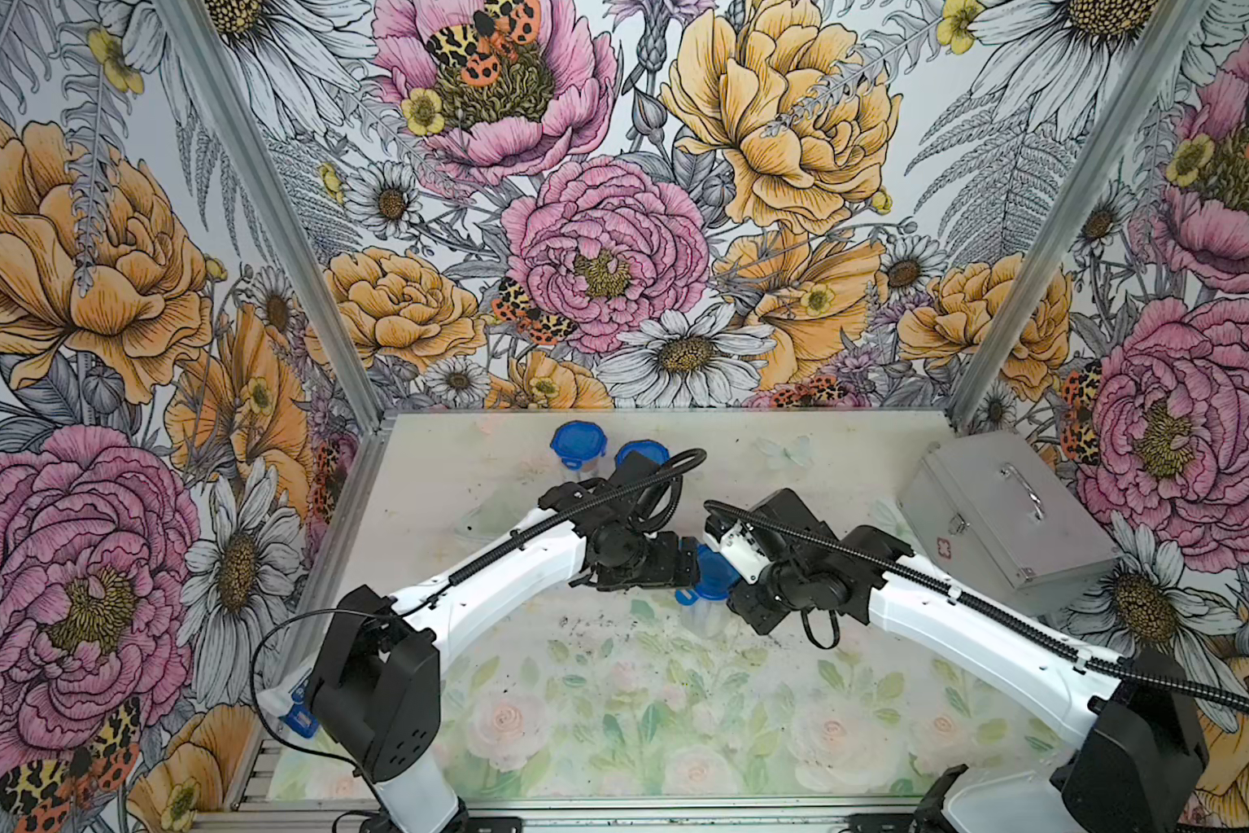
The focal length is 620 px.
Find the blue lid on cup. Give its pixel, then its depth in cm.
(576, 441), 100.9 cm
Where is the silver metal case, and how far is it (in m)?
(991, 497), 0.914 m
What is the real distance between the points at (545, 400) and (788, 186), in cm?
60.4
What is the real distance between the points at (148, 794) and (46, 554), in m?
0.315
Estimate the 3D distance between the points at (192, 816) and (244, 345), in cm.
62.1
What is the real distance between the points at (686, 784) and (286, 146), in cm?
104.0
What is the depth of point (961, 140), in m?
0.884
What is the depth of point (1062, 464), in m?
0.988
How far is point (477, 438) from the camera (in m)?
1.212
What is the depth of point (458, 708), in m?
0.864
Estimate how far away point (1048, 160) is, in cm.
90.6
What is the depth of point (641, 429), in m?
1.234
